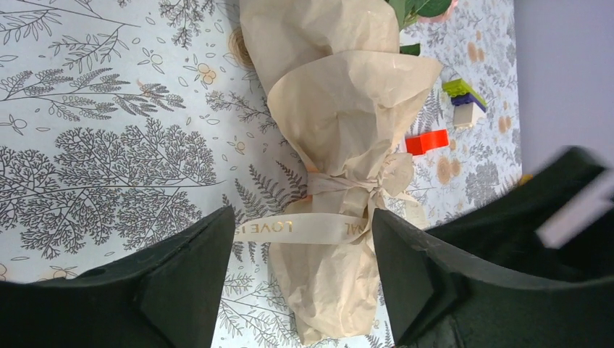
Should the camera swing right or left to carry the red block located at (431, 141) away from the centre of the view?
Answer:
Left
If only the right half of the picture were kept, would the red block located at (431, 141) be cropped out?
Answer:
No
